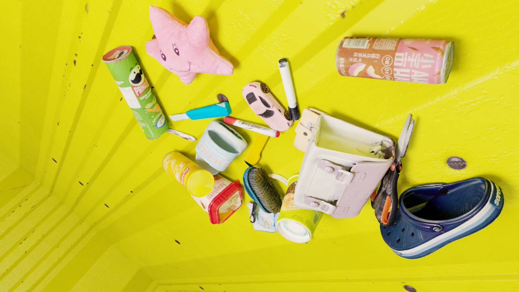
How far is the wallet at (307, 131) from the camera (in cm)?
72.3
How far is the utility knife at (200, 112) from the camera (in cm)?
88.9
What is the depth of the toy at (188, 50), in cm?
71.2
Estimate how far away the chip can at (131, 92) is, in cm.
92.0
